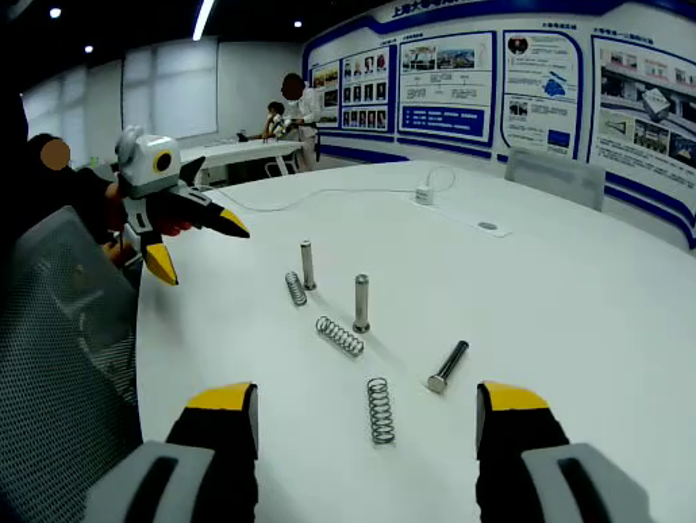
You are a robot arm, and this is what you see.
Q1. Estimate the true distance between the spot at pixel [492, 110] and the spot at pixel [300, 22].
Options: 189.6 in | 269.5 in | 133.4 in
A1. 133.4 in

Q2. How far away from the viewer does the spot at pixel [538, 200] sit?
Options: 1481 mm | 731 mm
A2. 731 mm

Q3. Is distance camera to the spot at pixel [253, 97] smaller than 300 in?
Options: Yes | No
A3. Yes

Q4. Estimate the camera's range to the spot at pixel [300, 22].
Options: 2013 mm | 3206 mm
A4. 3206 mm

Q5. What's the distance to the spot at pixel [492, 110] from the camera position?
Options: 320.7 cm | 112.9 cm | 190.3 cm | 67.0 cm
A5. 190.3 cm

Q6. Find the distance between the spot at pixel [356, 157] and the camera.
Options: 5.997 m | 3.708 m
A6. 3.708 m

